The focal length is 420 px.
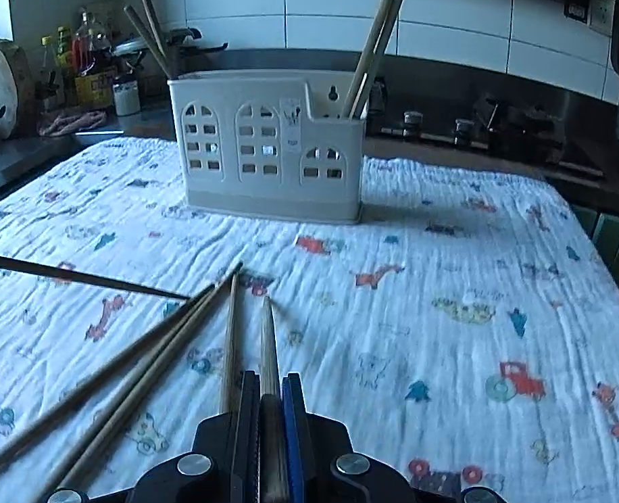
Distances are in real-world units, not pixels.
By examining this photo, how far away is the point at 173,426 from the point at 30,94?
38.79 inches

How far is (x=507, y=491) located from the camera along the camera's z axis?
6.92 inches

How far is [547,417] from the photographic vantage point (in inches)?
8.51

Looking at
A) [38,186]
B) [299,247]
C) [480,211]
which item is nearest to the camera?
[299,247]

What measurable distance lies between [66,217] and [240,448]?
45.4 cm

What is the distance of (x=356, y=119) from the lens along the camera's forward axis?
1.204ft

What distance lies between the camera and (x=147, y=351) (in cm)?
25.8

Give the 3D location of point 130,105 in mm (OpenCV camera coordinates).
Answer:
(-441, -379, 940)

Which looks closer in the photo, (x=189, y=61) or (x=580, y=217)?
(x=580, y=217)

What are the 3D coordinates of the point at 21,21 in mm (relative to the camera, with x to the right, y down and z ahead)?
(-784, -680, 835)

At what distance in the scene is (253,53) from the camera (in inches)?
45.83

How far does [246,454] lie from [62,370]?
226 millimetres

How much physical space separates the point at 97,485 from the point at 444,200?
451 mm

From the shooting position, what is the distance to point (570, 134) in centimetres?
99.7

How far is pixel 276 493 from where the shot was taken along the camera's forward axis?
74mm

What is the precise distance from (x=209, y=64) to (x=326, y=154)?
1.011 metres

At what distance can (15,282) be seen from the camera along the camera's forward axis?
31.8 centimetres

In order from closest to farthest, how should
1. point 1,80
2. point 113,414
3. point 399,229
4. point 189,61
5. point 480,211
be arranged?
point 113,414
point 399,229
point 480,211
point 1,80
point 189,61

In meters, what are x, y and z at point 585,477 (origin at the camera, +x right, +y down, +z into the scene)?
(0.166, 0.125, 0.176)

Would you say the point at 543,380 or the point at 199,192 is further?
the point at 199,192

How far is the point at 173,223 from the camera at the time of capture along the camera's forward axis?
16.45 inches

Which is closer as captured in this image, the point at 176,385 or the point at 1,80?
the point at 176,385

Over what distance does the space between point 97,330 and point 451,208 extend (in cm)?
38.7
